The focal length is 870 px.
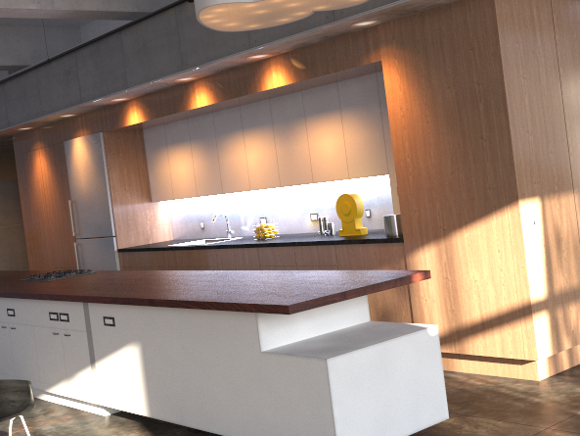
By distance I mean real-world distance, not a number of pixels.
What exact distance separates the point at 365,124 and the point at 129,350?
9.92 ft

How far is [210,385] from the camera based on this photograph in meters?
5.34

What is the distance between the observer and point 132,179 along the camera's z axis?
34.0ft

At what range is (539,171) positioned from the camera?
6186 millimetres

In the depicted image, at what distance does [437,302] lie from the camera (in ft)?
21.8

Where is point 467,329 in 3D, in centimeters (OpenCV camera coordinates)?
(130, 82, 648)

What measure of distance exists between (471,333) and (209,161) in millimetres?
4082

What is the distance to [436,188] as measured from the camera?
6.52m

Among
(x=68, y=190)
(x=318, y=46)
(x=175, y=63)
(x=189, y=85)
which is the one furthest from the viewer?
(x=68, y=190)

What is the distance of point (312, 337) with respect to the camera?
5177 millimetres

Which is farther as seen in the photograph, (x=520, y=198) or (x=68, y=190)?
(x=68, y=190)

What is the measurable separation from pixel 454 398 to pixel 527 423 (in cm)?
79

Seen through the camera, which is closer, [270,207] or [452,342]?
[452,342]

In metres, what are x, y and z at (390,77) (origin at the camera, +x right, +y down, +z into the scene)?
(0.78, -1.08, 6.72)

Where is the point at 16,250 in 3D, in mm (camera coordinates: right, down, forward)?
(-4215, 497, 13161)

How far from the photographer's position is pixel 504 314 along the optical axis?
20.4ft

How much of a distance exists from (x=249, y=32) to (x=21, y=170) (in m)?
5.97

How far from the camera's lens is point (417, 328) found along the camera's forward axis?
507 cm

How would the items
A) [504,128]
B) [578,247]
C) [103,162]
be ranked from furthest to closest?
1. [103,162]
2. [578,247]
3. [504,128]

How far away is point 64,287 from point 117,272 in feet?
2.78

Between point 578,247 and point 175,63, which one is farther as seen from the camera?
point 175,63

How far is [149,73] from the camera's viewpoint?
837cm

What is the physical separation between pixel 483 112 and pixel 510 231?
85 cm
